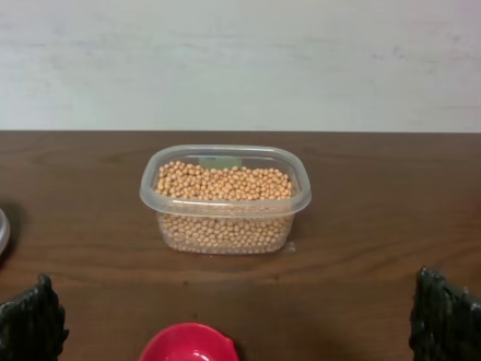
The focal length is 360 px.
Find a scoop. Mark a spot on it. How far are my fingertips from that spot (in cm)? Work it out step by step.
Where the fingertips would meet: at (228, 317), depth ~ 9.5 cm
Scoop: at (187, 357), depth ~ 23.9 cm
Forward = object depth - fingertip depth = 23.9 - 9.5 = 14.4 cm
Right of the fingertips ~ -2.8 cm
Down from the fingertips ~ 8.1 cm
Straight-line distance = sqrt(forward**2 + right**2 + down**2) = sqrt(14.4**2 + (-2.8)**2 + 8.1**2) = 16.8 cm
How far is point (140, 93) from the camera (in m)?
0.564
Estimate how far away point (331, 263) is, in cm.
34.4
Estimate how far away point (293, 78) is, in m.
0.568
